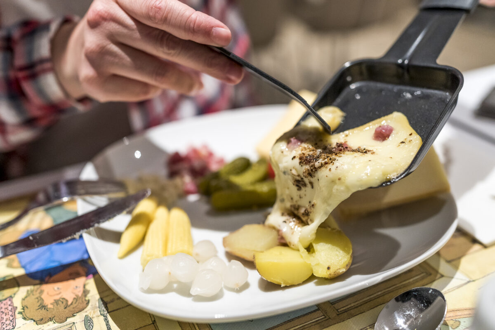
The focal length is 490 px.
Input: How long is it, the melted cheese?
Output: I'd guess 4.4in.
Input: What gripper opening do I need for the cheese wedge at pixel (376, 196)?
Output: 3.0in
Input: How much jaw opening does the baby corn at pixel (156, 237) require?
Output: 0.6in wide.
